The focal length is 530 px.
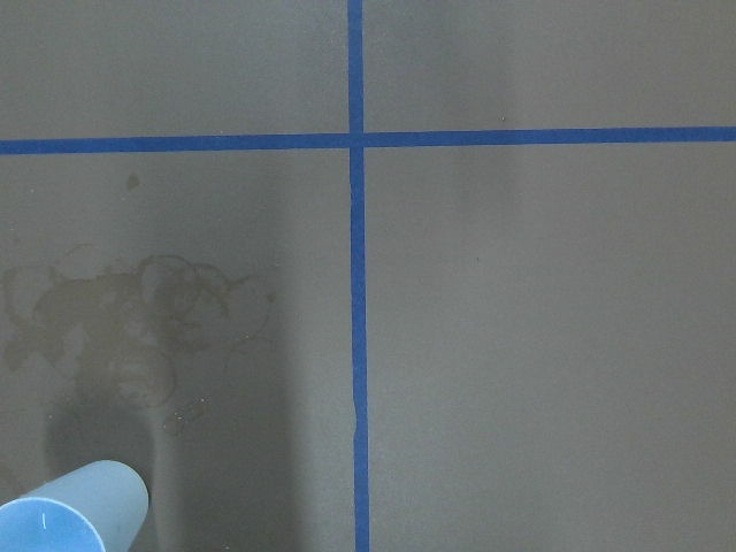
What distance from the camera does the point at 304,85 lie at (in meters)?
0.364

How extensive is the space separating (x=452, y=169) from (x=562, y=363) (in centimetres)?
15.6

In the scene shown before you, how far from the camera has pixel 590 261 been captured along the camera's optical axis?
0.367m

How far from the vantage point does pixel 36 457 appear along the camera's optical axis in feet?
1.222

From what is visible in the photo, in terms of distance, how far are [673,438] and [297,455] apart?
0.264 metres

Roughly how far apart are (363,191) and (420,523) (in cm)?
23.7

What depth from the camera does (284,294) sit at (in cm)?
36.9

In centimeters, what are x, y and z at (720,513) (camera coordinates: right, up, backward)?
(24.9, -17.0, -37.3)

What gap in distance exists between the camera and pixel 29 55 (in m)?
0.364

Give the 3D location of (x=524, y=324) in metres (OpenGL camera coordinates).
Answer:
(0.109, -0.035, -0.369)

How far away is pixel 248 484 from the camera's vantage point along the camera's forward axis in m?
0.373

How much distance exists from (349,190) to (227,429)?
0.188 meters

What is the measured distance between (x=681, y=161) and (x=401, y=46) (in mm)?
208

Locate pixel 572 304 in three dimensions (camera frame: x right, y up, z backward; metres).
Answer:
(0.141, -0.021, -0.368)

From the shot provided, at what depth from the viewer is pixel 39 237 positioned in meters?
0.368

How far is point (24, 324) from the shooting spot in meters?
0.370

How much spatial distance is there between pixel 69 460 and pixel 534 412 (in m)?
0.328

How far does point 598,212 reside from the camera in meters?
0.366
